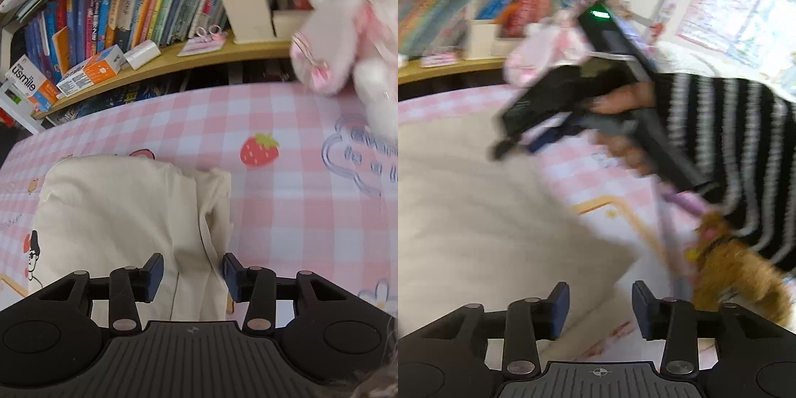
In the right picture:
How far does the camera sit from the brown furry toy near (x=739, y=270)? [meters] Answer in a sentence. That's 0.228 metres.
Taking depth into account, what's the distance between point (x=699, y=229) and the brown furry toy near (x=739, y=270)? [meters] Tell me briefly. Straight line: 0.084 metres.
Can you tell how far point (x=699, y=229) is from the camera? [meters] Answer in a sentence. It's roughly 0.304 metres from the lens.
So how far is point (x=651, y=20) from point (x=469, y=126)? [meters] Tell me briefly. Around 0.463 metres, point to point.
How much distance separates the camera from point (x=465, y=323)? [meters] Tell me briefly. Estimated at 0.075 metres.
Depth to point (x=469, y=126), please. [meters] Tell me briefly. Approximately 0.349 metres.
